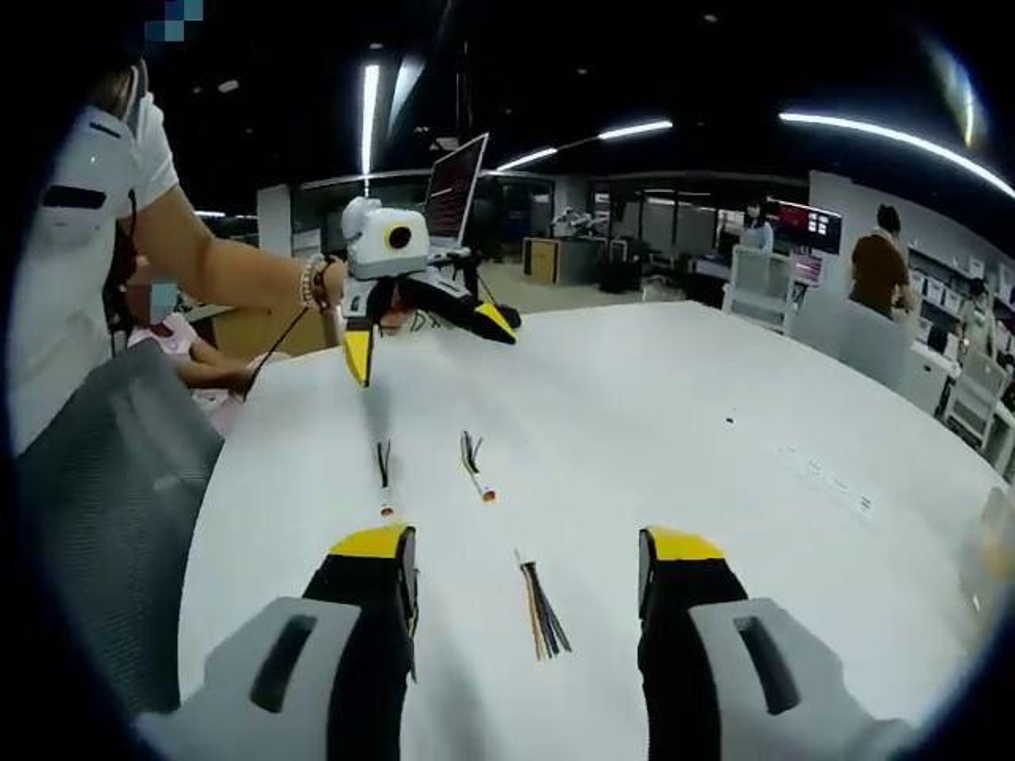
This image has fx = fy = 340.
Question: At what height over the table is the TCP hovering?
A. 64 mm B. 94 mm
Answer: B

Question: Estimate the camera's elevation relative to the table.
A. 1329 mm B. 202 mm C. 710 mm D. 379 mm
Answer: B

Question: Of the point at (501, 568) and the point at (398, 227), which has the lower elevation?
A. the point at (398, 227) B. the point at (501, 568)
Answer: B

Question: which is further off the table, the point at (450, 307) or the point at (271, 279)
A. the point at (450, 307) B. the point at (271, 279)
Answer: B

